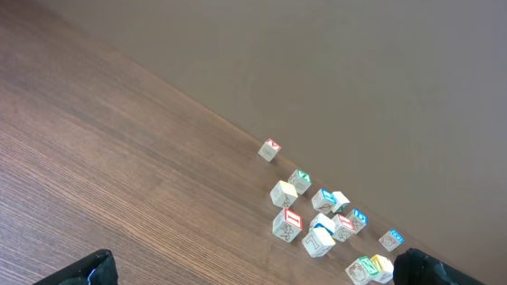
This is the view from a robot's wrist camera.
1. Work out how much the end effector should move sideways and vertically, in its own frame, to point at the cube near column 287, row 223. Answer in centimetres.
3.6 centimetres right, then 18.1 centimetres down.
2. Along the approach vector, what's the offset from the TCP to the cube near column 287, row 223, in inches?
Approximately 10.0 inches.
